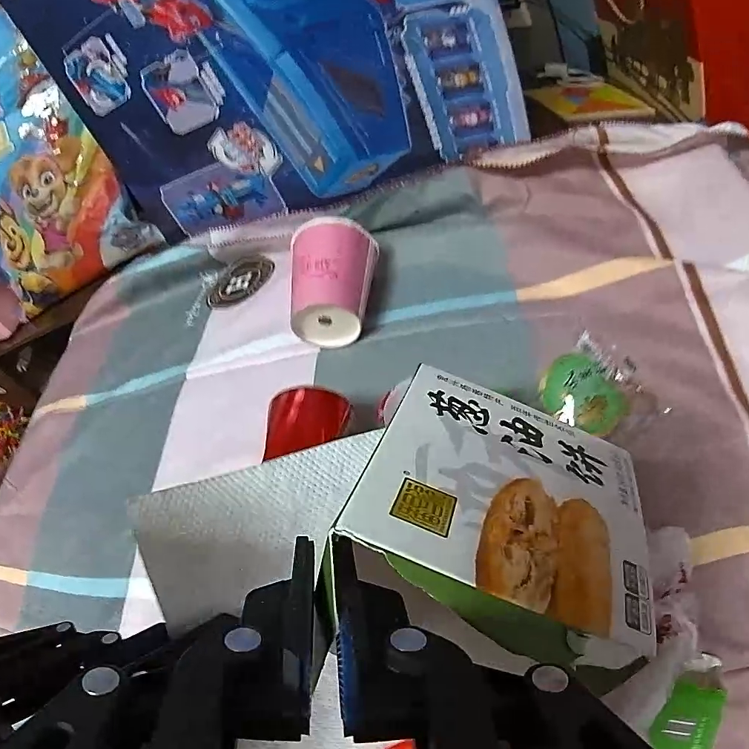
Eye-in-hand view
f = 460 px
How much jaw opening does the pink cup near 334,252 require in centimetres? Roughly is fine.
6
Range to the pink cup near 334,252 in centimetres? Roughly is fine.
32
